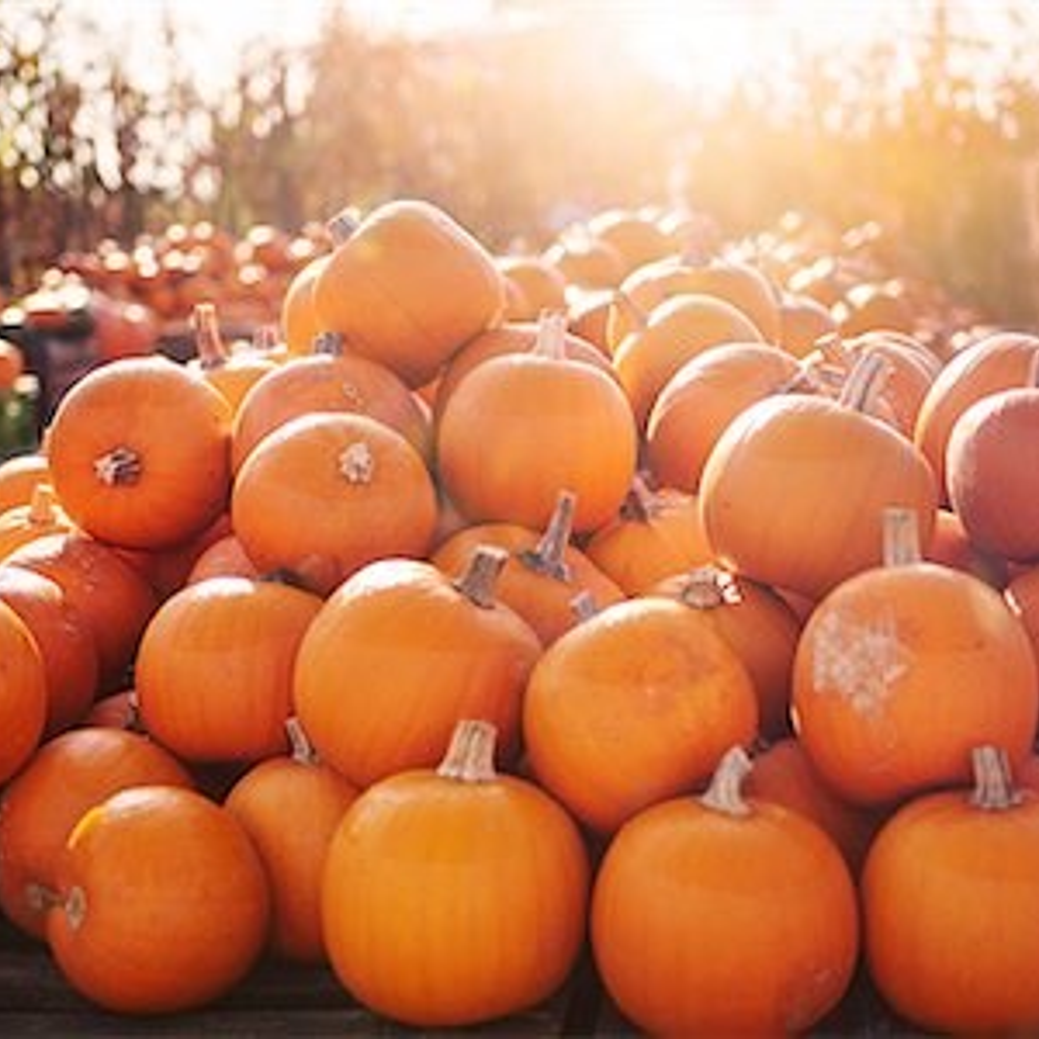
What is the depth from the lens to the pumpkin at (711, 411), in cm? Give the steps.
Edges: (781, 349), (651, 482)
Real size across the line of sight ≈ 30.0 cm
Size in pixels = √((781 - 651)² + (482 - 349)²) = 186 px
Focal length ≈ 1700 px
Distance = focal length · real size / size in pixels = 1700 · 30.0 / 186 = 274.2 cm
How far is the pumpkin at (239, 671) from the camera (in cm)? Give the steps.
Edges: (144, 728), (321, 599)
Real size across the line of sight ≈ 29.2 cm
Size in pixels = √((321 - 144)² + (728 - 599)²) = 219 px
Distance = focal length · real size / size in pixels = 1700 · 29.2 / 219 = 226.7 cm
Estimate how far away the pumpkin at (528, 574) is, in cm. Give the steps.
Edges: (433, 566), (575, 495)
Real size across the line of sight ≈ 21.7 cm
Size in pixels = √((575 - 433)² + (566 - 495)²) = 159 px
Distance = focal length · real size / size in pixels = 1700 · 21.7 / 159 = 232.0 cm
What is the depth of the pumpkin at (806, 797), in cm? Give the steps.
Edges: (753, 753), (869, 844)
Real size across the line of sight ≈ 17.6 cm
Size in pixels = √((869 - 753)² + (844 - 753)²) = 147 px
Distance = focal length · real size / size in pixels = 1700 · 17.6 / 147 = 203.5 cm
